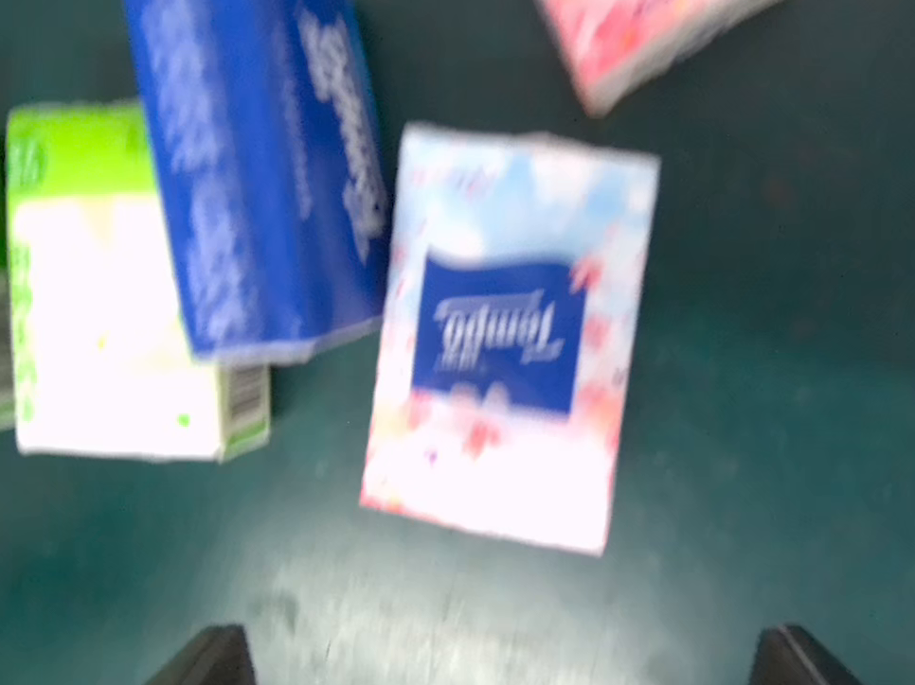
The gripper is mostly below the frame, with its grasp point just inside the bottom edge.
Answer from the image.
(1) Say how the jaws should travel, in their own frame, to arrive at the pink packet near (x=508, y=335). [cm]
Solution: right 0.2, up 2.7, forward 5.1
